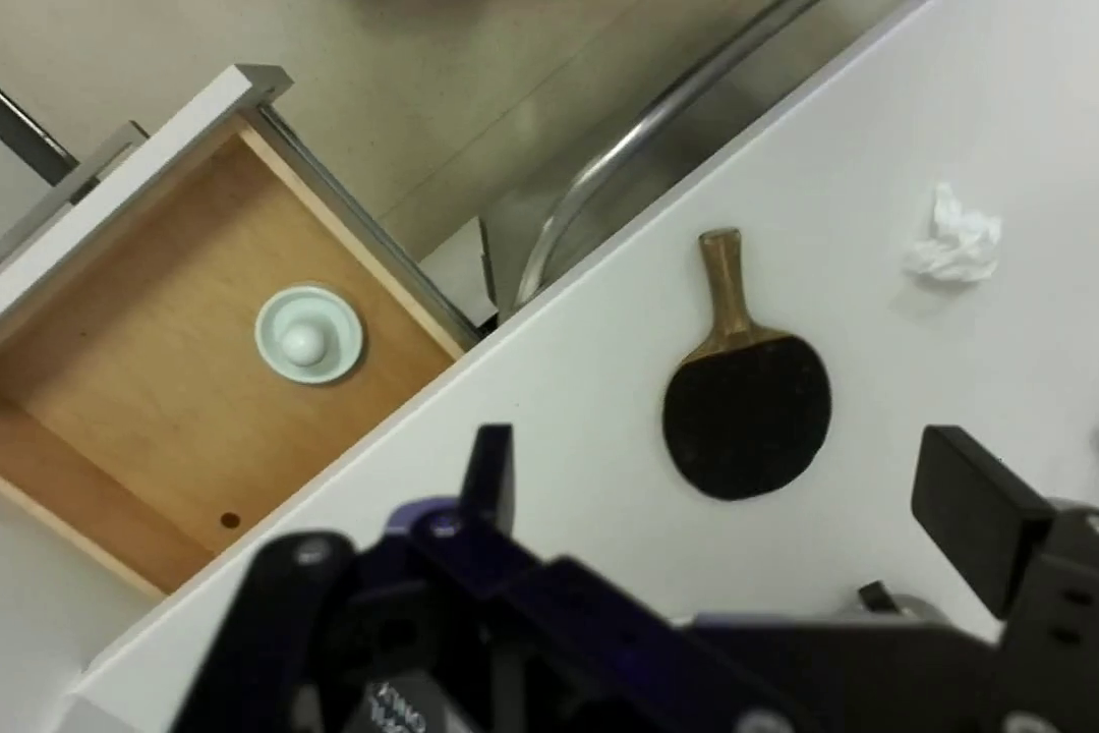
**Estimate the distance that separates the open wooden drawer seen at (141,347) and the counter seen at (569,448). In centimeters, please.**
approx. 42.5 cm

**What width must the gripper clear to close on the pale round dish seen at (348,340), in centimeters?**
approx. 10.3 cm

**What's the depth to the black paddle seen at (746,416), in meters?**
approx. 0.652 m

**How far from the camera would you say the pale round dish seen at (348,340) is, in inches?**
approx. 29.4 in

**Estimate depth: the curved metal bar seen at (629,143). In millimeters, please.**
approx. 685 mm

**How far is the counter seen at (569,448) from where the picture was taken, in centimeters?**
approx. 66.5 cm

